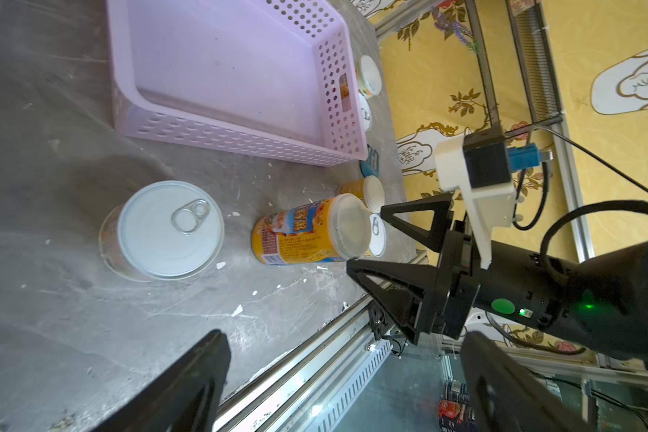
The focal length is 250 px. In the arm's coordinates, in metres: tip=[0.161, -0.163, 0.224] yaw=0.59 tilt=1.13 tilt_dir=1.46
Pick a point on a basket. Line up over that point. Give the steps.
Basket: pixel (233, 68)
Spot straight below the gripper: (144, 312)
Gap right in the image ≈ 0.046 m
Gap up in the image ≈ 0.289 m
Image right, in the arm's axes = (cos(yaw), sin(yaw)) = (cos(0.59), sin(0.59)) = (0.831, 0.556)
Image up, in the arm's axes = (-sin(yaw), cos(yaw)) = (-0.556, 0.831)
Move = gap right × image right + gap up × image up = 0.046 × (0.831, 0.556) + 0.289 × (-0.556, 0.831) = (-0.122, 0.266) m
New position = tip + move = (0.161, -0.163) + (-0.122, 0.266) = (0.039, 0.103) m
Distance to move = √((-0.122)² + 0.266²) = 0.293 m
Already lined up (within 0.02 m)? 0.293 ≥ 0.02, so no
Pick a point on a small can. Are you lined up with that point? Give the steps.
Small can: pixel (318, 232)
Spot straight below the gripper: (144, 312)
Gap right in the image ≈ 0.101 m
Gap up in the image ≈ 0.070 m
Image right, in the arm's axes = (cos(yaw), sin(yaw)) = (cos(0.59), sin(0.59)) = (0.831, 0.556)
Image up, in the arm's axes = (-sin(yaw), cos(yaw)) = (-0.556, 0.831)
Move = gap right × image right + gap up × image up = 0.101 × (0.831, 0.556) + 0.070 × (-0.556, 0.831) = (0.045, 0.114) m
New position = tip + move = (0.161, -0.163) + (0.045, 0.114) = (0.206, -0.049) m
Distance to move = √(0.045² + 0.114²) = 0.123 m
Lined up (within 0.02 m)? 0.123 ≥ 0.02, so no
